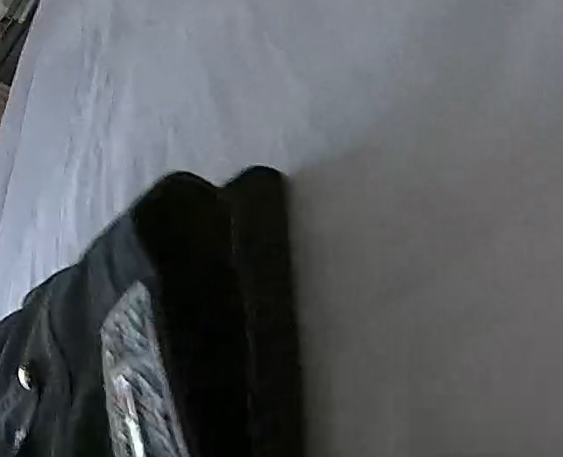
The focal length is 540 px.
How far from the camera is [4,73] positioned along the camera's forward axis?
180.8cm

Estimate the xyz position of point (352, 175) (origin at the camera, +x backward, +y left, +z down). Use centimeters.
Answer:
(-18.2, -2.4, -1.8)

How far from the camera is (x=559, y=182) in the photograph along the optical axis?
0.125m

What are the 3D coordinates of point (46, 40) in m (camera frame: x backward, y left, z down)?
(-0.771, 0.363, -0.315)

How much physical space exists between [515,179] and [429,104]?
4.4 cm

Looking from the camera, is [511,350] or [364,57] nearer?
[511,350]

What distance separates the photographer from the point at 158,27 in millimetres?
389

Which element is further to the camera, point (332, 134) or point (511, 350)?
point (332, 134)

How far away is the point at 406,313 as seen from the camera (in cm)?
14.7

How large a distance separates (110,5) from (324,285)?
0.497 meters

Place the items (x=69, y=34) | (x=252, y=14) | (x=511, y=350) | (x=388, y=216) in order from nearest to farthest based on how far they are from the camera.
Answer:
1. (x=511, y=350)
2. (x=388, y=216)
3. (x=252, y=14)
4. (x=69, y=34)

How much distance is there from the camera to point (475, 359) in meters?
0.127

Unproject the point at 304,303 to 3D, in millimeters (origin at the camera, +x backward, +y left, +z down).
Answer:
(-175, -8, 24)

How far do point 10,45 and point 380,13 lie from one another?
6.263 feet

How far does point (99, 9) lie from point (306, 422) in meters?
0.569

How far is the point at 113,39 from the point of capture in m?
0.472

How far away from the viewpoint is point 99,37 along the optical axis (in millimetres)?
516

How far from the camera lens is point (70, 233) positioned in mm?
352

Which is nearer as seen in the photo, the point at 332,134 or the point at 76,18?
the point at 332,134

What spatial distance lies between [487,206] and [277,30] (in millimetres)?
157

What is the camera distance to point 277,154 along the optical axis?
0.706 ft

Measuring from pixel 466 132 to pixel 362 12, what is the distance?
0.285 ft

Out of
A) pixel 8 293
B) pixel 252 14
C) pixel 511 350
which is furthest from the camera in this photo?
pixel 8 293
